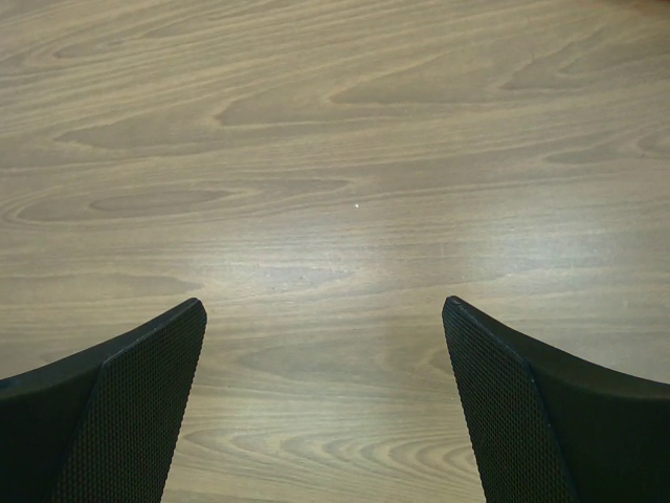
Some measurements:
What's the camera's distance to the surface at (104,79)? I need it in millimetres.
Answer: ~409 millimeters.
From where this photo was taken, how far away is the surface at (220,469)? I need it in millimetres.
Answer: ~339 millimeters.
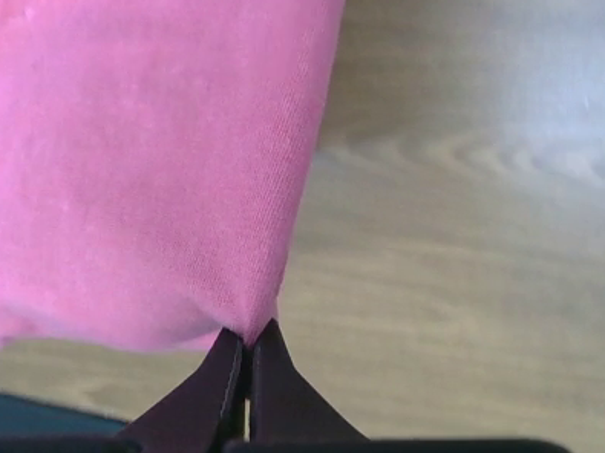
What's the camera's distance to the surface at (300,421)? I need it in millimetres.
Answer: ~83 millimeters.
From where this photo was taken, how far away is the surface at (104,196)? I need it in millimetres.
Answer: ~215 millimeters.
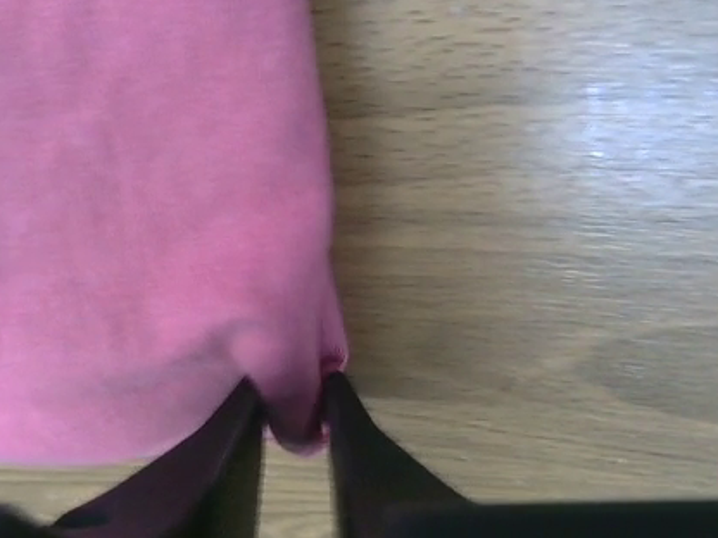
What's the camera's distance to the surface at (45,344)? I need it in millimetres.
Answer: ~139 millimeters.
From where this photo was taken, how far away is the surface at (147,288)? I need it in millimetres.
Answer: ~130 millimeters.
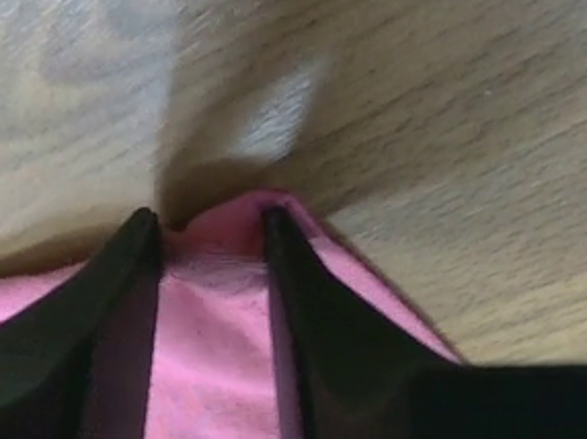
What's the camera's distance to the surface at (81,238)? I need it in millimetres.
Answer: ~164 millimeters.
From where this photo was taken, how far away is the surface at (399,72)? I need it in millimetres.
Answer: ~124 millimeters.
